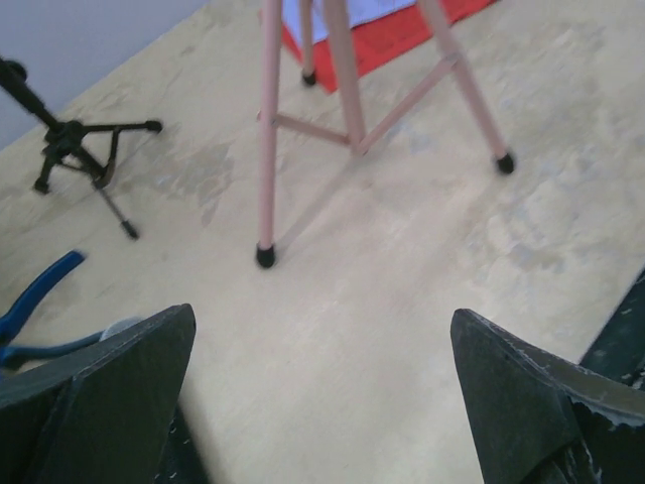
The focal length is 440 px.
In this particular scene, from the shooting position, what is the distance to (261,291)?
0.428 metres

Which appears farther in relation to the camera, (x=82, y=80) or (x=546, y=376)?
(x=82, y=80)

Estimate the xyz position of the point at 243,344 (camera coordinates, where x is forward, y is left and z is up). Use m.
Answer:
(0.405, 0.072, -0.094)

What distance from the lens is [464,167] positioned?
453 mm

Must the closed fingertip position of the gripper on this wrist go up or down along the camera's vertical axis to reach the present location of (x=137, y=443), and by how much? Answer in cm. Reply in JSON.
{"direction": "down", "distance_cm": 2.4}

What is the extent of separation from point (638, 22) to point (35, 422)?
0.680m

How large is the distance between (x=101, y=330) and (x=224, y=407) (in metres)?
0.159

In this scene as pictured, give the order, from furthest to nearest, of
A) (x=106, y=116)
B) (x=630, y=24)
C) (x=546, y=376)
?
1. (x=106, y=116)
2. (x=630, y=24)
3. (x=546, y=376)

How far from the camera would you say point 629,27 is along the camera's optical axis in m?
0.506

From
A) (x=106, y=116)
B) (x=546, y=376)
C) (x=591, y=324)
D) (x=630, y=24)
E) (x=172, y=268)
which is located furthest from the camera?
(x=106, y=116)

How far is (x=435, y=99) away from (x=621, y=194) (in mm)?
222

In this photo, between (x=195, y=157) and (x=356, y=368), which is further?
(x=195, y=157)

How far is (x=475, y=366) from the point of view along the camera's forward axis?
0.392 feet

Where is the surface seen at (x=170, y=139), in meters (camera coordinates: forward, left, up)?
(0.558, 0.191, 0.129)

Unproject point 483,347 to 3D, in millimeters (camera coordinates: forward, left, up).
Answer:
(112, -42, -28)

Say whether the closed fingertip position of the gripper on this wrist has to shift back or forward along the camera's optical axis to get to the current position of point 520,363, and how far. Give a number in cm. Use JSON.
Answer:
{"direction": "back", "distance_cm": 5.7}

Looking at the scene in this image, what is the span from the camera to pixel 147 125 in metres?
0.548

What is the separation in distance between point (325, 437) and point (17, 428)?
0.315 meters

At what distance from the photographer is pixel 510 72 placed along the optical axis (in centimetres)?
50.5

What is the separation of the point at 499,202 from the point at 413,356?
178 mm

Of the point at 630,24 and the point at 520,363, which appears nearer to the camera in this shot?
the point at 520,363

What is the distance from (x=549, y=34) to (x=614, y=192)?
240 mm

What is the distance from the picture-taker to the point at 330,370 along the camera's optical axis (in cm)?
37.7

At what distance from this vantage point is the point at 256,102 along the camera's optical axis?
1.844 feet

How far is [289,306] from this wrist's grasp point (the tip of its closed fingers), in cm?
27.1

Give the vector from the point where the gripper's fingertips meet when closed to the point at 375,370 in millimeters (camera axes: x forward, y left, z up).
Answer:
(221, -46, -85)

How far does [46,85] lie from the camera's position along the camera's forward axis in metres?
0.611
